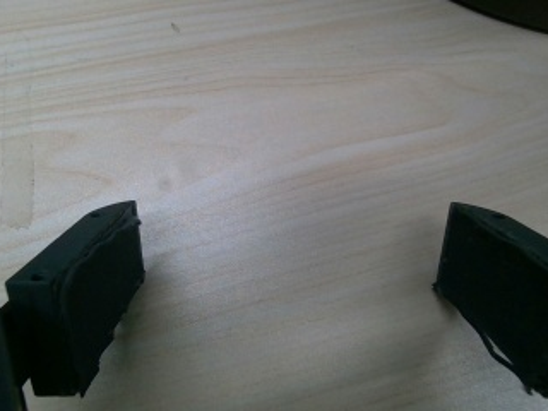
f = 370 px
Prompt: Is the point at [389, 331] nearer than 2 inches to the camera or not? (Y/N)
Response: N.

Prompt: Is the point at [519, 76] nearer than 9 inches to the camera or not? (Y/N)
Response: Y.

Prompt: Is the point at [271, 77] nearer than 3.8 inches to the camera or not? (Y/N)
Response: N.

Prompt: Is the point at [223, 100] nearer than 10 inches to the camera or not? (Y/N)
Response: Y.

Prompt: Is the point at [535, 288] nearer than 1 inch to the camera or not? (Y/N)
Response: N.

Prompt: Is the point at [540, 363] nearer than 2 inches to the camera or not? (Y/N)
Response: N.

